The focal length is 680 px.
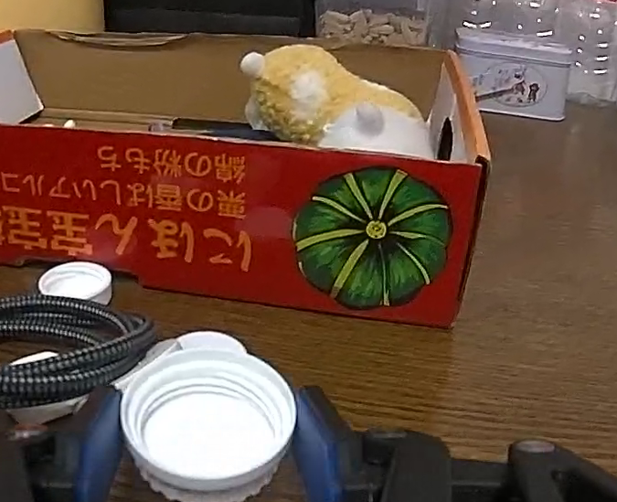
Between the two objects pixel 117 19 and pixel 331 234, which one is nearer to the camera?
pixel 331 234

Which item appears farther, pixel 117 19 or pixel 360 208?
pixel 117 19

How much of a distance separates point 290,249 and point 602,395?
0.133 meters

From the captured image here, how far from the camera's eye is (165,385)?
0.417ft

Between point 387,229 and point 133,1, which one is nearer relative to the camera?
point 387,229

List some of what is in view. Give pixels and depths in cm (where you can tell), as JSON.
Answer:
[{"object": "white jar lid", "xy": [207, 425], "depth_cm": 12.3}, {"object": "red cardboard box", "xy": [153, 222], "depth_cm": 26.4}, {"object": "yellow plush toy", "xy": [326, 108]}]

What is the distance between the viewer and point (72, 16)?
521mm

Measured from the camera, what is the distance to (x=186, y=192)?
0.835 feet

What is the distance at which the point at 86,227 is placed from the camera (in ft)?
0.885

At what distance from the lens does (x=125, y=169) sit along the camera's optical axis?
253 millimetres

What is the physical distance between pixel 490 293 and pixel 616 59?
452 millimetres

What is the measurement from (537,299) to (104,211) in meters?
0.192

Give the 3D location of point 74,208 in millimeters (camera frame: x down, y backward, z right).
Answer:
(-18, -266, -95)

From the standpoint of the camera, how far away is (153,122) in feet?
1.577

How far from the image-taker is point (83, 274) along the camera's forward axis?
26.8 cm

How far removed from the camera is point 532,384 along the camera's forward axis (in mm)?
240

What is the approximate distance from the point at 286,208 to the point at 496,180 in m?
0.219

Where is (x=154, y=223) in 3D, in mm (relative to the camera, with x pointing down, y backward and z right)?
(-11, -264, -60)
